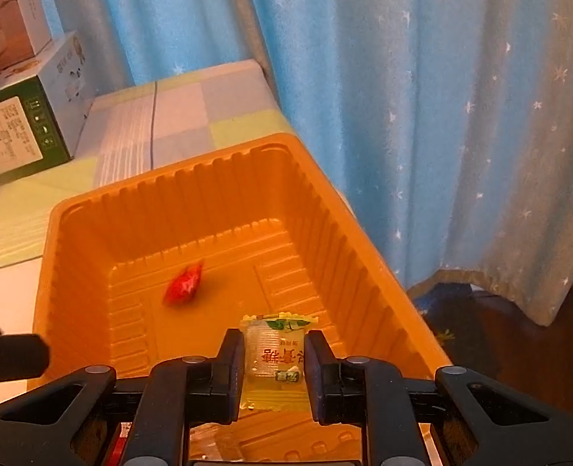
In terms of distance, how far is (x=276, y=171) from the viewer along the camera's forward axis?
36.6cm

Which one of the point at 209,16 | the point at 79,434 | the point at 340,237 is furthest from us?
the point at 209,16

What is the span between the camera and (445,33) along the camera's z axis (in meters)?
0.70

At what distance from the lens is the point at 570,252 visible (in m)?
0.91

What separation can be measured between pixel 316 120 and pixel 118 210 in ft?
1.94

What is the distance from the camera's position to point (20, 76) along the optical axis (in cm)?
45.8

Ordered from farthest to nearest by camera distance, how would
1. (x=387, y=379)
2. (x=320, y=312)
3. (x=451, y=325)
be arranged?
(x=451, y=325), (x=320, y=312), (x=387, y=379)

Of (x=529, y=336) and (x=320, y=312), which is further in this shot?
(x=529, y=336)

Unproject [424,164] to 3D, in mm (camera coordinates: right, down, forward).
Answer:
(290, -144, 893)

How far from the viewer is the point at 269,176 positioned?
0.37 metres

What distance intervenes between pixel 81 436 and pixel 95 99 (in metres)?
0.73

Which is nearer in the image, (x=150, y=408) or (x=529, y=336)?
(x=150, y=408)

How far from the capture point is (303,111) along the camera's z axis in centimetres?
84.6

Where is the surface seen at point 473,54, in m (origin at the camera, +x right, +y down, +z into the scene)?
(0.356, -0.337, 0.736)

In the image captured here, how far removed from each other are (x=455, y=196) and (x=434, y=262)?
21.8cm

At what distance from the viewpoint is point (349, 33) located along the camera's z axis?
2.399 ft

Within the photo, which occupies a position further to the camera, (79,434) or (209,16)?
(209,16)

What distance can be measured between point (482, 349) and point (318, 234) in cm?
97.1

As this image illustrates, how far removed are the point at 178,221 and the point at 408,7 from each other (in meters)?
0.55

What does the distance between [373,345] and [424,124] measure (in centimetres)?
68.7

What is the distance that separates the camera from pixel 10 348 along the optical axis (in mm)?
144

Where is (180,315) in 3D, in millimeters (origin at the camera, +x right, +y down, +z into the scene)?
(-79, 61, 319)

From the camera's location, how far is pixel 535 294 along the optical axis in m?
1.06
